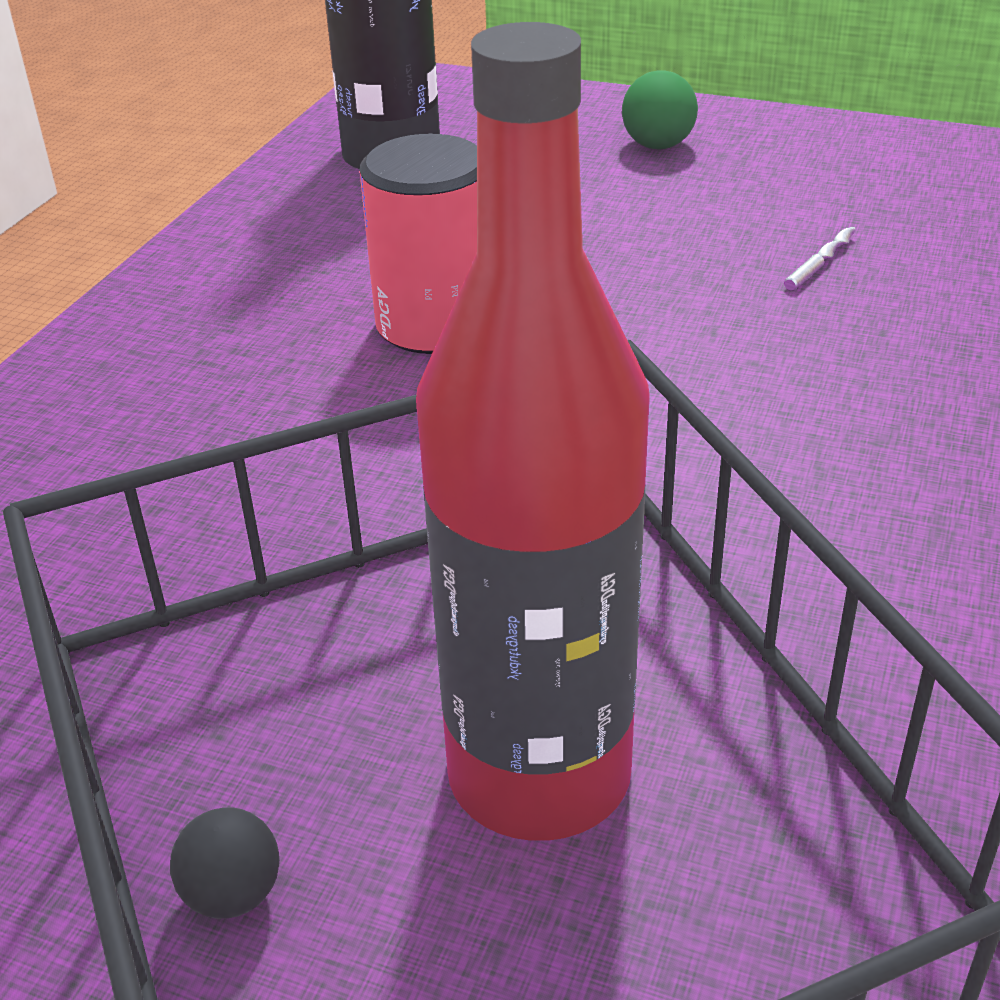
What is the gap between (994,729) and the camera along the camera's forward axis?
1.465ft

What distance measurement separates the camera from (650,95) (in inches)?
38.31

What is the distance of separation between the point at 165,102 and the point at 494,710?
2845mm

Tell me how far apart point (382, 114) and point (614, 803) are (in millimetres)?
607

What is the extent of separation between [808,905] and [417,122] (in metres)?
0.669

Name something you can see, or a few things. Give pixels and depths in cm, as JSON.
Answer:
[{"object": "bottle", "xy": [534, 472], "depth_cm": 40.8}, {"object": "ball", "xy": [224, 863], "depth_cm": 47.6}]

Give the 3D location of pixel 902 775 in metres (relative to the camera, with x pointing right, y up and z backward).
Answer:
(0.154, -0.106, -0.511)

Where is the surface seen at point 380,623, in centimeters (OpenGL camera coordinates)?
(-5.6, -5.7, -62.0)

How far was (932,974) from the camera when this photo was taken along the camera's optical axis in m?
0.472

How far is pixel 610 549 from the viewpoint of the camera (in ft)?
1.440

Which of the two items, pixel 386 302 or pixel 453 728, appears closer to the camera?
pixel 453 728

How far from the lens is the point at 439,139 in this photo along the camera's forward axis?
2.539 ft

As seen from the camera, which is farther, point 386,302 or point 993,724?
point 386,302

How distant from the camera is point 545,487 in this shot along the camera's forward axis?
41.2cm

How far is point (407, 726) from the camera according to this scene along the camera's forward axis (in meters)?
0.570

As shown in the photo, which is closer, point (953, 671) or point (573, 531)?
point (573, 531)

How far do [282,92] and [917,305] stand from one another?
250.2 cm

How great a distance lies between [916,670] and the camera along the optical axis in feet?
1.924
